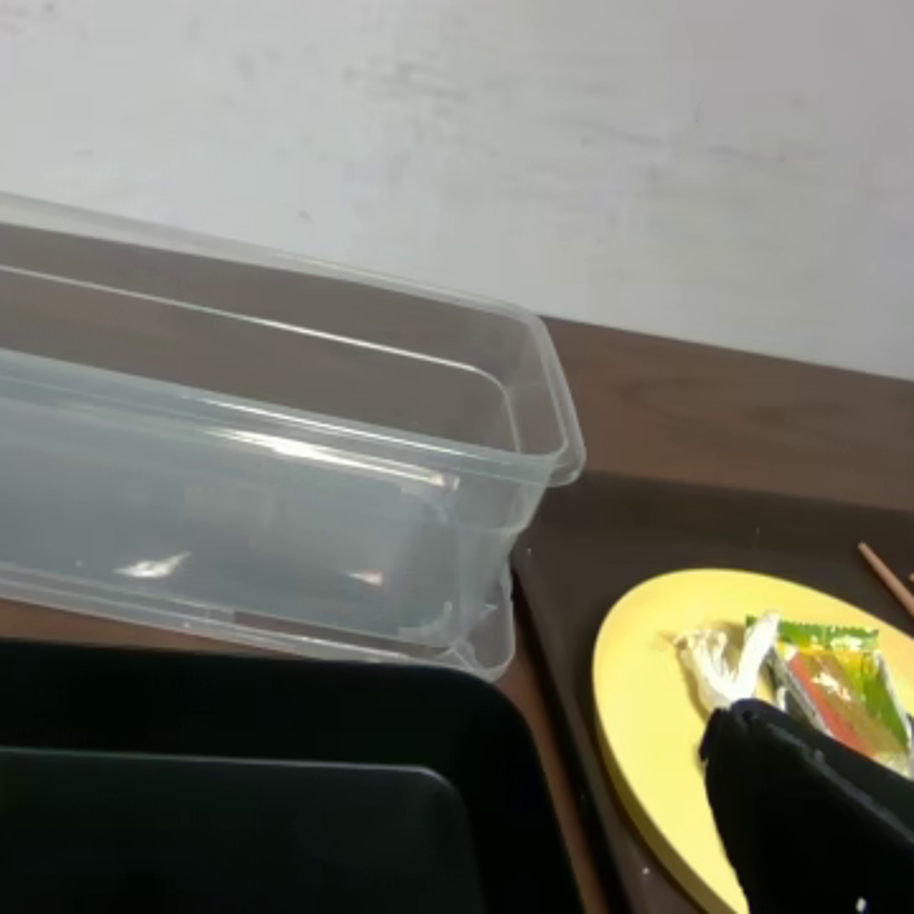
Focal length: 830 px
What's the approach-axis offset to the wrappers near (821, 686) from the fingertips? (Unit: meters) roughly 0.188 meters
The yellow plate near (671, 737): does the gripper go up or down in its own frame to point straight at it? down
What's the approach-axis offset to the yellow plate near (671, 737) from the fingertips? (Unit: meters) roughly 0.160 meters
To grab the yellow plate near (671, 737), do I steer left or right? right
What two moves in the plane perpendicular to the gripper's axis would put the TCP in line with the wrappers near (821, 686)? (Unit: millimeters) right by 195 millimeters, then down by 158 millimeters
